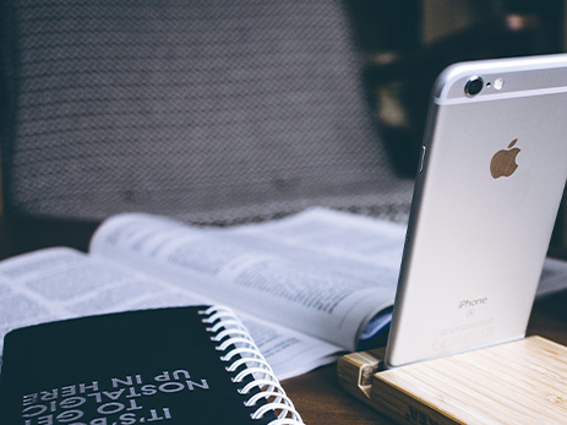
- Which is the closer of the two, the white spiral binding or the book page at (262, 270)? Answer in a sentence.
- The white spiral binding is nearer.
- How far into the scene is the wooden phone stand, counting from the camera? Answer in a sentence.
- I'd estimate 42.3 centimeters.
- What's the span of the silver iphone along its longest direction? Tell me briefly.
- Estimated 12.2 centimeters.
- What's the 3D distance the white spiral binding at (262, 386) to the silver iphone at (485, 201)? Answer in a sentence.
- The distance is about 11.5 centimeters.
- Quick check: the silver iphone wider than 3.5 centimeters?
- yep
